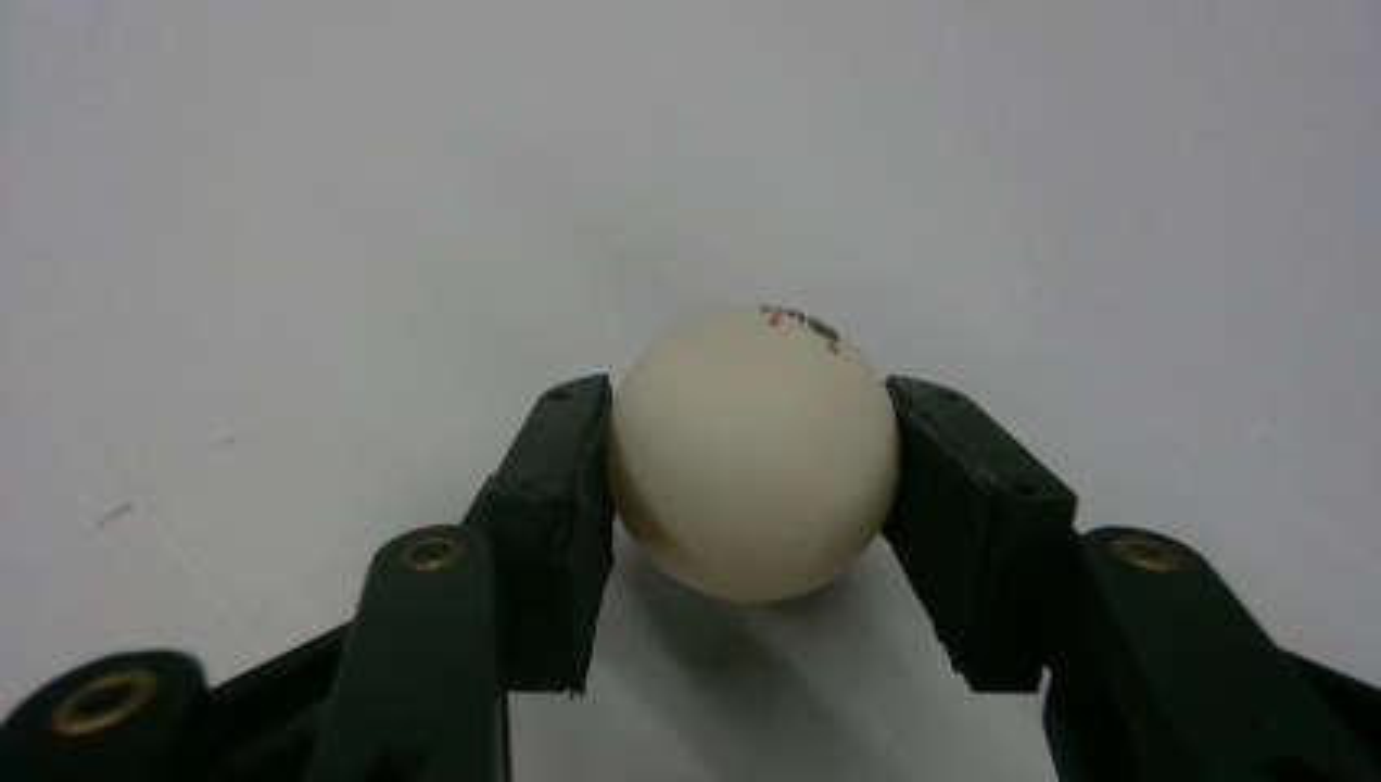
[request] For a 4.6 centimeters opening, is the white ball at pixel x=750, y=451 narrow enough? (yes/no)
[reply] Yes
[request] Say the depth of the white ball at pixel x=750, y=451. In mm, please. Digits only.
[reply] 73
